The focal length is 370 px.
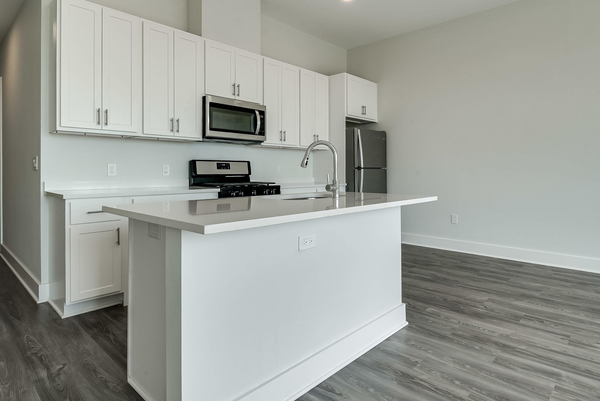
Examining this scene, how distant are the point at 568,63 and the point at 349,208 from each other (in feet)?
11.7

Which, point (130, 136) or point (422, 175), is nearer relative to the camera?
point (130, 136)

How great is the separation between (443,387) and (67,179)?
121 inches

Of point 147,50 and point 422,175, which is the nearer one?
point 147,50

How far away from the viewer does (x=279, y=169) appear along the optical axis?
474 cm

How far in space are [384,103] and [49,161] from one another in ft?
13.5

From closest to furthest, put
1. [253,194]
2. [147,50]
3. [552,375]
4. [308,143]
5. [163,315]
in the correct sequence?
[163,315], [552,375], [147,50], [253,194], [308,143]

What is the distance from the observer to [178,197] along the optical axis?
3243 mm

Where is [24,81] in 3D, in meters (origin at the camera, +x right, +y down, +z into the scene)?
(-2.57, -1.12, 3.61)

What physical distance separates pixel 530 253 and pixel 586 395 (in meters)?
2.71

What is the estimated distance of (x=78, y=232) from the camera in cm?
273

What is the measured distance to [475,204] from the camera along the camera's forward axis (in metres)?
4.44

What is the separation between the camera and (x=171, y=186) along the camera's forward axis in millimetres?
3624

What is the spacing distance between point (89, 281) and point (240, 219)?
2084 millimetres

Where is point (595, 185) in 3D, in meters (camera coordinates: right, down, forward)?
(3.02, -0.16, 3.55)

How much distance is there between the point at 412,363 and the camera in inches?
77.7

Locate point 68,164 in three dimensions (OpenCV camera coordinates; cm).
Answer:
(-186, -30, 311)

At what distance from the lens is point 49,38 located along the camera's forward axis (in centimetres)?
302

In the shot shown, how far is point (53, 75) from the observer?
299 cm

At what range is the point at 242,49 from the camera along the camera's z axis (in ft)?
12.6

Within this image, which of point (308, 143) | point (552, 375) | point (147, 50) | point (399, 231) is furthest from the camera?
point (308, 143)

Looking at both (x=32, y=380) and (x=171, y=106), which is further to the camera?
(x=171, y=106)

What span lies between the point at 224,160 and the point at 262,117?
0.62 m
